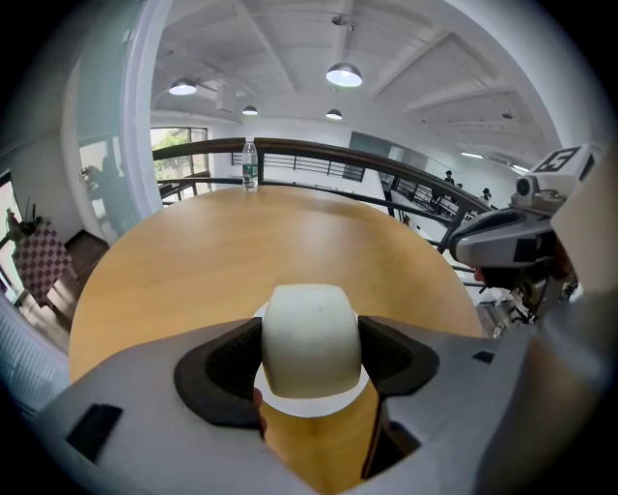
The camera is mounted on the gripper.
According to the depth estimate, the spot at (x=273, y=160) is 5.50 m from the camera.
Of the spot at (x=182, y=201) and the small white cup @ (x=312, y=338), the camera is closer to the small white cup @ (x=312, y=338).
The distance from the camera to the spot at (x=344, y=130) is 4.61 m.
